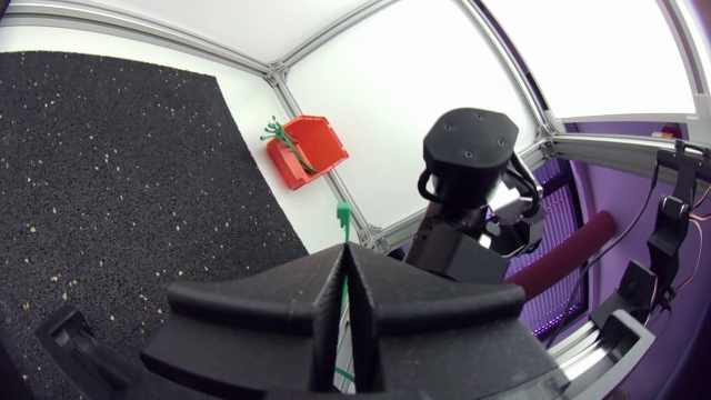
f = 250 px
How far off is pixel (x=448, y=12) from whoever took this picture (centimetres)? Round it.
Close to 69 cm.
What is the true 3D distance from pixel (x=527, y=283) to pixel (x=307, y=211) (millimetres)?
Straight line: 2198 mm.
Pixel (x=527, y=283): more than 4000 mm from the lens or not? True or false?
False.
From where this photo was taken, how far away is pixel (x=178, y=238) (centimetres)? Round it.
26 cm.
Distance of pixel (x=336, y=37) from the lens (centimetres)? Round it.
Around 80 cm.
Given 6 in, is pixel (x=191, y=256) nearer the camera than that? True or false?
False.
